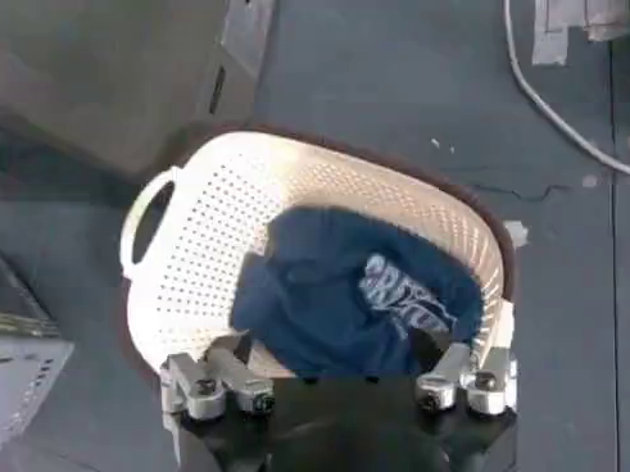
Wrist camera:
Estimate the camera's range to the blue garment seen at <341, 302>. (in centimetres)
41.1
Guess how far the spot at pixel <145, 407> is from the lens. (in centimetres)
51.6
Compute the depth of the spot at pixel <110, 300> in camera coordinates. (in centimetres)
57.4
